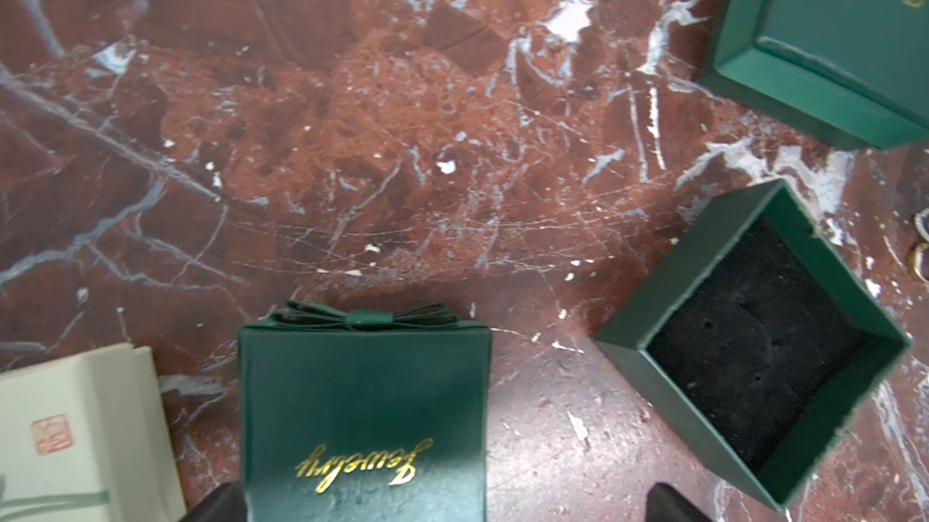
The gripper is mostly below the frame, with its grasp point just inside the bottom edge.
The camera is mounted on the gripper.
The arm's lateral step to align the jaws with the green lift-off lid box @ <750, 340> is 120 millimetres to the right.
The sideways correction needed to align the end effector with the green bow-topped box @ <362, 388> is 29 millimetres to the left.
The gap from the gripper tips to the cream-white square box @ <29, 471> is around 111 millimetres.
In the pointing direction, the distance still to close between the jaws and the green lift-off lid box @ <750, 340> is 69 millimetres.
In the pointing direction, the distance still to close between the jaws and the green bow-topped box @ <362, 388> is 42 millimetres.
